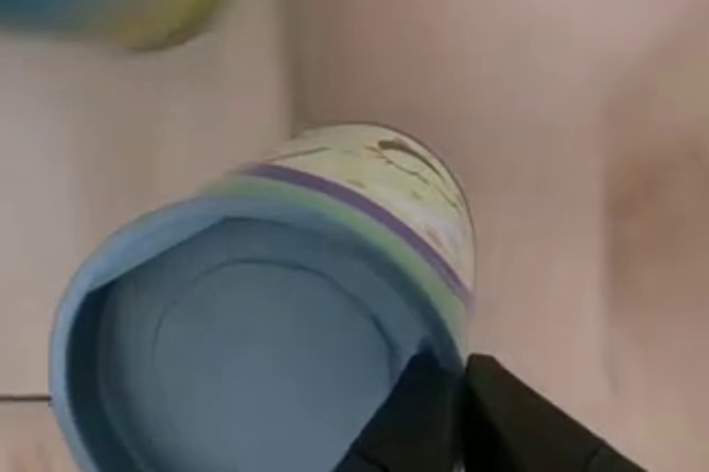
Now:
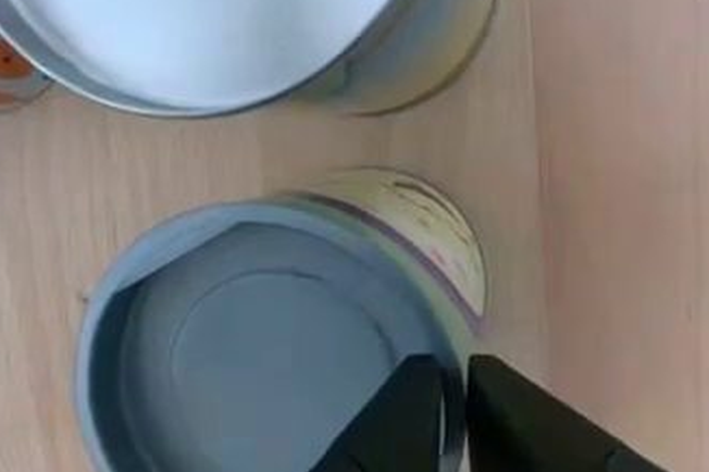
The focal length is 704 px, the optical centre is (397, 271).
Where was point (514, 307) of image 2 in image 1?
hidden
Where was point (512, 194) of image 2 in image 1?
[265, 120]
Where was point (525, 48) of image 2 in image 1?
out of view
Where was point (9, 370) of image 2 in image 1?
out of view
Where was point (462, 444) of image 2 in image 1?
on the gripper
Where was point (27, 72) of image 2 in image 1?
out of view
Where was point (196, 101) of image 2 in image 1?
out of view
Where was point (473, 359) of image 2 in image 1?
on the gripper
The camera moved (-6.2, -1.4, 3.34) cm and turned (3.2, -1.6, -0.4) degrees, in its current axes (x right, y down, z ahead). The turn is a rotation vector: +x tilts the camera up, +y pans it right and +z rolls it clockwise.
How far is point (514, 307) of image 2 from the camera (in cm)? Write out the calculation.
Match in image 1: hidden, so can't triangulate
Depth by eye ≈ 18.3 cm
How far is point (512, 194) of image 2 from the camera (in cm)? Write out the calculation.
Match in image 1: (265, 120)
Lens distortion: small
Corrected for the turn = (265, 120) rotated by (-3.2, 1.6, 0.4) degrees = (287, 160)
Disparity in x = 287 - 512 = -225 px
Pixels from centre = 287 - 397 = -110 px
Depth = (focal length × move right - pixels from centre × move ahead) / disparity = (704 × (-6.2) - (-110) × 3.34) / (-225) = (-4364.8 - (-367.4)) / (-225) = -3997.4 / (-225) = 17.8 cm
